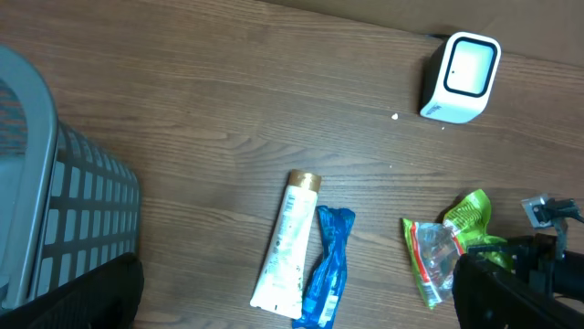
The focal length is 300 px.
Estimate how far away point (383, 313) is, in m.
0.461
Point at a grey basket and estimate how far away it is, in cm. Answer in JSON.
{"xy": [69, 192], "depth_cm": 24.1}
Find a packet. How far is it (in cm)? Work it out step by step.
Pixel: (439, 241)
Edges: (412, 265), (489, 235)
Apparent span = sqrt((489 - 412)^2 + (265 - 235)^2) = 83 px
Real span: about 13.4 cm
Distance from the camera = focal length * real span / apparent span = 300 * 13.4 / 83 = 48.4 cm
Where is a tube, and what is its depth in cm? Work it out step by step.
Pixel: (276, 297)
Edges: (274, 312), (315, 175)
Apparent span = sqrt((315 - 274)^2 + (312 - 175)^2) = 143 px
Real span: about 21.0 cm
Distance from the camera = focal length * real span / apparent span = 300 * 21.0 / 143 = 44.1 cm
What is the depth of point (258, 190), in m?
0.477
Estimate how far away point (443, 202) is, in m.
0.498
